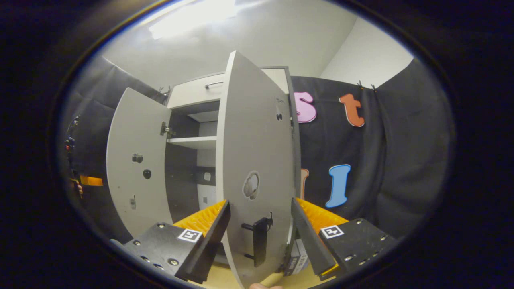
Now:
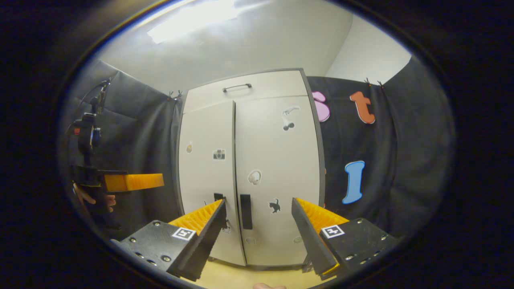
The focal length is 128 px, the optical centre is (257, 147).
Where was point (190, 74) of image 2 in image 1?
[183, 71]
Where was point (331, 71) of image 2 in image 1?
[325, 73]
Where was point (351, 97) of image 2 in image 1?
[340, 99]
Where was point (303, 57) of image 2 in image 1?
[297, 58]
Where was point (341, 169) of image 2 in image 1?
[324, 172]
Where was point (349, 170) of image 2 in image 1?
[333, 174]
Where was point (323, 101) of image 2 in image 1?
[310, 102]
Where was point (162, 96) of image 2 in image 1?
[152, 91]
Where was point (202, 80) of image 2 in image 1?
[195, 77]
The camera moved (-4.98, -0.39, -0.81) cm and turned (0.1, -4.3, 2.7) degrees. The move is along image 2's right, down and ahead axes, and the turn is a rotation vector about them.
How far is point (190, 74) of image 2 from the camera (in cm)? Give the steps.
Same point in image 1: (183, 71)
Lens distortion: too large to triangulate
Depth ~ 135.9 cm
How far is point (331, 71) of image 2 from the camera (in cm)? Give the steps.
Same point in image 1: (325, 73)
Lens distortion: too large to triangulate
Depth ~ 133.0 cm
